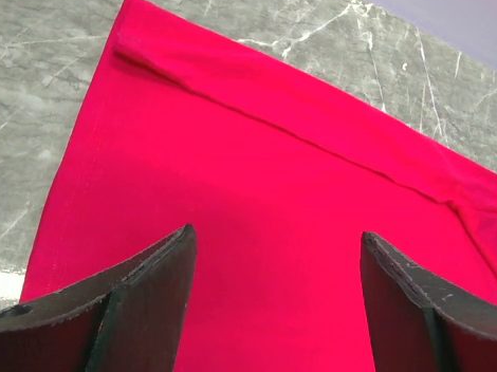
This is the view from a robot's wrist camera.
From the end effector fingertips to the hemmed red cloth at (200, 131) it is 0.25 m.
